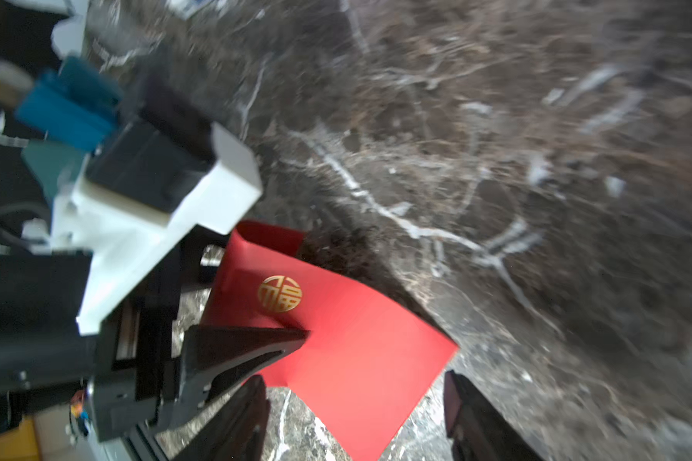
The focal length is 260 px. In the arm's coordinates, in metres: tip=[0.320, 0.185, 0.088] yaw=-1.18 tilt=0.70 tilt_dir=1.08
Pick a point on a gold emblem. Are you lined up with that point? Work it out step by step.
Gold emblem: at (279, 294)
Spot straight below the gripper: (410, 332)
Gap right in the picture ≈ -0.070 m
Gap up in the picture ≈ 0.022 m
Picture right, in the arm's axes = (cos(yaw), sin(yaw)) = (cos(-1.18), sin(-1.18)) = (0.381, -0.925)
Picture up, in the arm's axes = (-sin(yaw), cos(yaw)) = (0.925, 0.381)
Move = gap right × picture right + gap up × picture up = -0.070 × (0.381, -0.925) + 0.022 × (0.925, 0.381) = (-0.006, 0.073) m
Target = tip + move = (0.320, 0.185) + (-0.006, 0.073) = (0.314, 0.258) m
Distance to move = √((-0.006)² + 0.073²) = 0.073 m
Lined up (within 0.02 m)? 0.073 ≥ 0.02, so no
